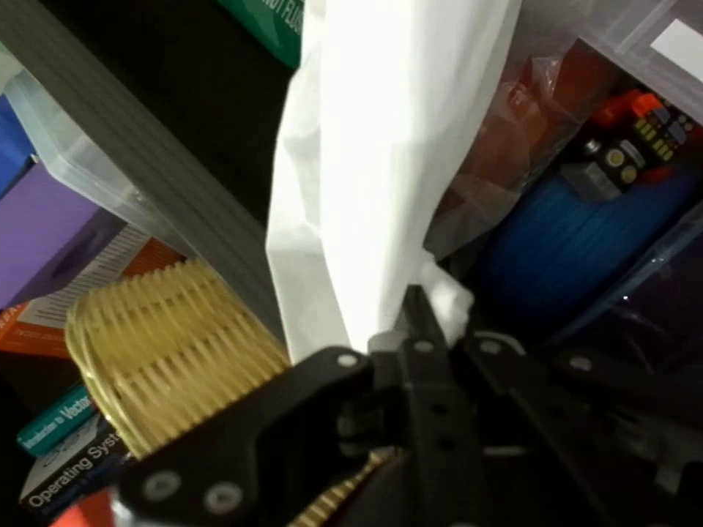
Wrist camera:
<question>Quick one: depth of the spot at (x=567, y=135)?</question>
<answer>About 29.2 centimetres.</answer>
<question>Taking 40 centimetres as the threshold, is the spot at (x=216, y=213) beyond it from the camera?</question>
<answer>No.</answer>
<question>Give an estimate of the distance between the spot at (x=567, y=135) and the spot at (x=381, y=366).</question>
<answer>About 21.8 centimetres.</answer>
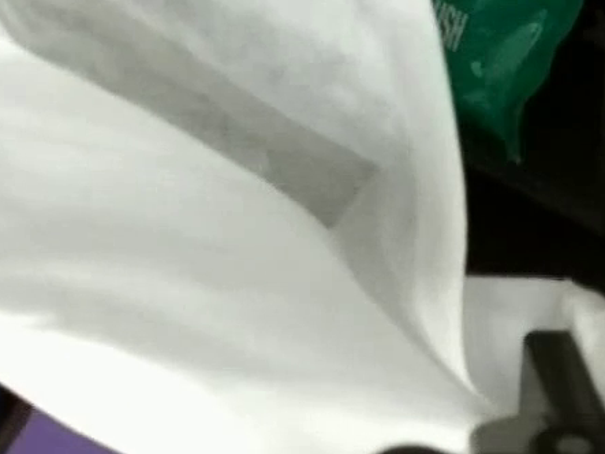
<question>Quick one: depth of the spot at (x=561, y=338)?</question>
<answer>About 15.9 centimetres.</answer>
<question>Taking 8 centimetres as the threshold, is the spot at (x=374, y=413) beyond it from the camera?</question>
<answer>Yes.</answer>
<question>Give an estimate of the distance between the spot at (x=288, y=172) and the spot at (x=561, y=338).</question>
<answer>About 7.0 centimetres.</answer>
